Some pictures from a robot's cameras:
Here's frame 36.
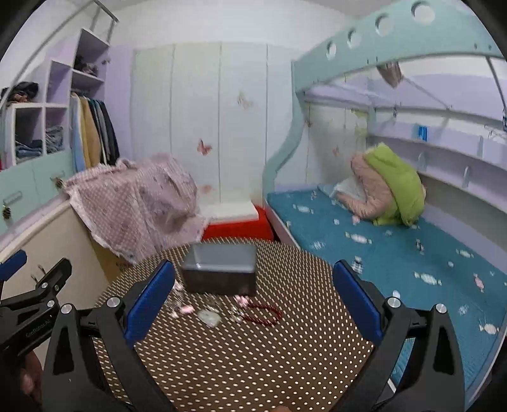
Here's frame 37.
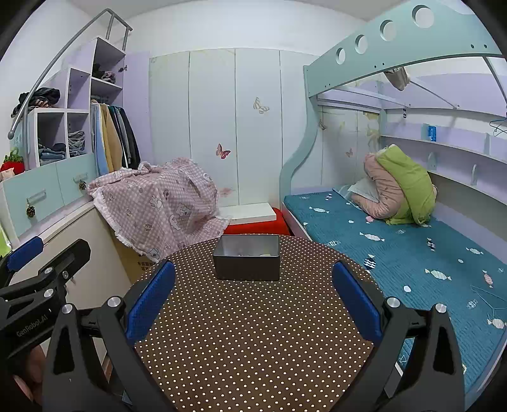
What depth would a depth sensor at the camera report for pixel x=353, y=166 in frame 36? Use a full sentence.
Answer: The distance between the lens and pixel x=353, y=166 in frame 36 is 54.9 inches.
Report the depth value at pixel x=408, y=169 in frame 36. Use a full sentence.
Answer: The camera sees pixel x=408, y=169 in frame 36 at a depth of 41.5 inches.
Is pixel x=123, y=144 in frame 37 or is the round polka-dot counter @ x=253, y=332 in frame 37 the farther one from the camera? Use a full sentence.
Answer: Of pixel x=123, y=144 in frame 37 and the round polka-dot counter @ x=253, y=332 in frame 37, the one sitting further away is pixel x=123, y=144 in frame 37.
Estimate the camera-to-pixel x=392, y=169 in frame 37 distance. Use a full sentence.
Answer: The estimated depth of pixel x=392, y=169 in frame 37 from the camera is 44.5 inches.
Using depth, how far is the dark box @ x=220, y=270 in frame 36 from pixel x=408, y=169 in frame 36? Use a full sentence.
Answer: The segment joining the dark box @ x=220, y=270 in frame 36 and pixel x=408, y=169 in frame 36 has a length of 56.3 inches.
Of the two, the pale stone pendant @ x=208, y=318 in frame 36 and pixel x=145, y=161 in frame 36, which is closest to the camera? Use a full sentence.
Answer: Comparing the pale stone pendant @ x=208, y=318 in frame 36 and pixel x=145, y=161 in frame 36, the smaller distance from the camera belongs to the pale stone pendant @ x=208, y=318 in frame 36.
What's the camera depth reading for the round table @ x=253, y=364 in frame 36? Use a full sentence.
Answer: The round table @ x=253, y=364 in frame 36 sits 8.5 inches from the camera.
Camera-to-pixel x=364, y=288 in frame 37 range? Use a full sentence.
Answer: Seen from the camera, pixel x=364, y=288 in frame 37 lies at a depth of 3.0 inches.
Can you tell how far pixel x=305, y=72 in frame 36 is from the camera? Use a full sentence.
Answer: The z-distance from the camera to pixel x=305, y=72 in frame 36 is 46.5 inches.
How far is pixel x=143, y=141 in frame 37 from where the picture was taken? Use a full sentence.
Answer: The depth of pixel x=143, y=141 in frame 37 is 55.1 inches.
